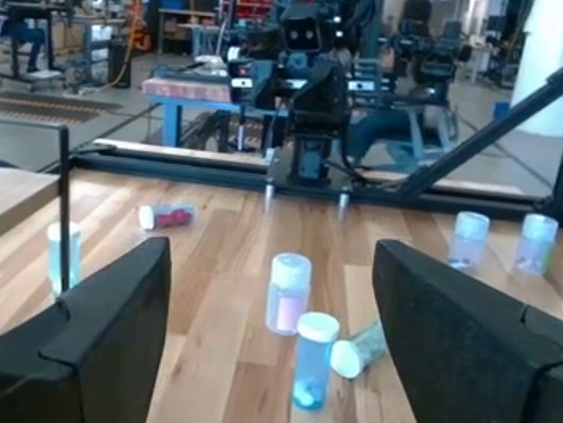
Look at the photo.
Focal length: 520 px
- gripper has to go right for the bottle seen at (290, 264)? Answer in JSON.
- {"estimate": true}
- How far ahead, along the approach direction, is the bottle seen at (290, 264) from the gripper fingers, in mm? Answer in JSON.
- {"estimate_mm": 275}
